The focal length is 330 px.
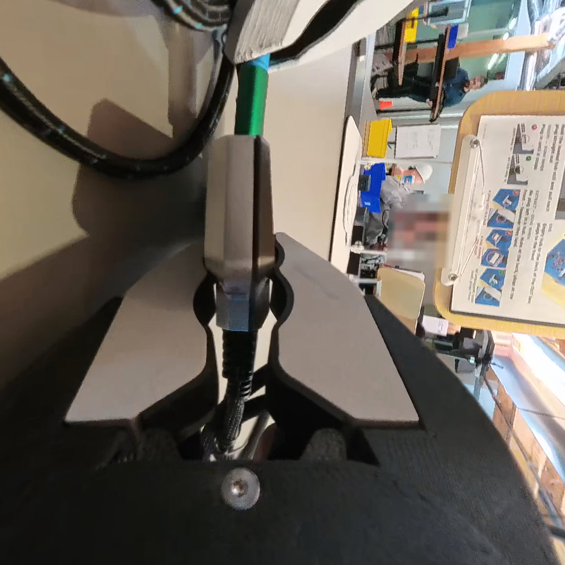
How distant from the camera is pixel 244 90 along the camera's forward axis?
11.2 centimetres

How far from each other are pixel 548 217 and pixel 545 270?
0.074 metres

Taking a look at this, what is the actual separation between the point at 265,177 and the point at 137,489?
2.86 inches

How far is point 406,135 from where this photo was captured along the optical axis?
2.641 meters

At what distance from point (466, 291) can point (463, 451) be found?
52.7 cm

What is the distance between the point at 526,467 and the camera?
519.1 centimetres

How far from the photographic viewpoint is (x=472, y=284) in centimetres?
53.1

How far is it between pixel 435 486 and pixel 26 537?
0.061 m

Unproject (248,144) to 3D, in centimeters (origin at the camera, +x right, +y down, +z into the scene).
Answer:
(-1.0, -3.7, 8.5)

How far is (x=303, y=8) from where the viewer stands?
0.095 m

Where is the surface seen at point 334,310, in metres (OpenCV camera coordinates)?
(0.013, 0.007, 0.092)

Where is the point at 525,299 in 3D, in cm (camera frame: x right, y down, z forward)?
(34.5, 2.1, 52.6)

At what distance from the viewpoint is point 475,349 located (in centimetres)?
161.6

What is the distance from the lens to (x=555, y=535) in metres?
0.641

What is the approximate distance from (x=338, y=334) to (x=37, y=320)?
0.080m

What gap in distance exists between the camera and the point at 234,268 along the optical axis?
8.3 cm

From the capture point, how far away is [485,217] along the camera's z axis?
0.514 meters
